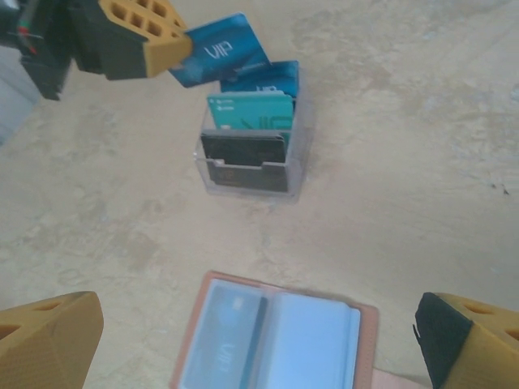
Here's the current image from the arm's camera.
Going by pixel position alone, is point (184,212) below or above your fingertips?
above
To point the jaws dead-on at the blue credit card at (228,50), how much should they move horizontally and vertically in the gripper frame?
26 millimetres left, then 60 millimetres up
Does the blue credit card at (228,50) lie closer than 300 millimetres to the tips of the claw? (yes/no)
yes
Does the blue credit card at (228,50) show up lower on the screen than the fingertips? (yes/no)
no
